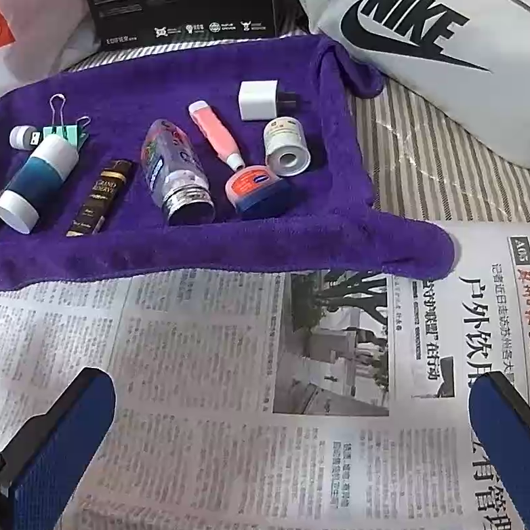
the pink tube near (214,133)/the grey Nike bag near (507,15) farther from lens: The pink tube
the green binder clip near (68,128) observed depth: 30.4 cm
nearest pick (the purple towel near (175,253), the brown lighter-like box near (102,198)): The purple towel
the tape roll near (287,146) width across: 2.8 cm
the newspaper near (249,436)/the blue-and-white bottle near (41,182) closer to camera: The newspaper
